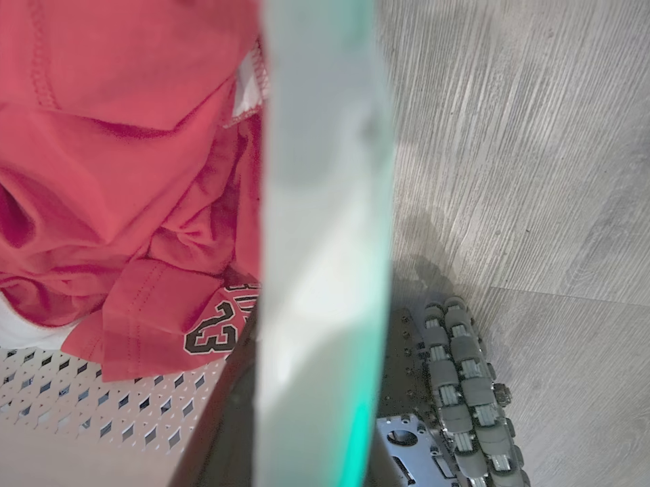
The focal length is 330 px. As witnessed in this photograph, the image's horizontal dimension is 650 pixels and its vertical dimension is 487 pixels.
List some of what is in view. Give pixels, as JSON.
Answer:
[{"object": "white handle", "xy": [324, 203]}]

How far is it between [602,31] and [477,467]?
351 mm

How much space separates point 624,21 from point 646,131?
0.304 ft

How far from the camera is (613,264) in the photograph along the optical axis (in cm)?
36.3

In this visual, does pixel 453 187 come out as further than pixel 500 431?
Yes

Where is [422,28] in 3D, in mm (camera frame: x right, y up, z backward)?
(82, 183, -289)

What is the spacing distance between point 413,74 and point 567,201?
190mm

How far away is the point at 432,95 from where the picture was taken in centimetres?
31.2

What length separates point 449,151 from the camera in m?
0.331

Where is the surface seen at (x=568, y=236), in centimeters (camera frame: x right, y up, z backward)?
(24.0, 0.7, -35.6)

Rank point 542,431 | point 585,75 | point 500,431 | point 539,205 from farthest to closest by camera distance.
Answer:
point 542,431
point 539,205
point 585,75
point 500,431

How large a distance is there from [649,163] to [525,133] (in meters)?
0.111

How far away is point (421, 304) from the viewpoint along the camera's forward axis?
41.3 cm

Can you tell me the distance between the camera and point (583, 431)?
0.488 meters

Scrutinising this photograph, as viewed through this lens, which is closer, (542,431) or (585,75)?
(585,75)

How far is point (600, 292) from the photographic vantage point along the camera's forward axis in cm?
38.0

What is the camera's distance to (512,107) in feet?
1.013

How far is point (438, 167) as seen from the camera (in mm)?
339
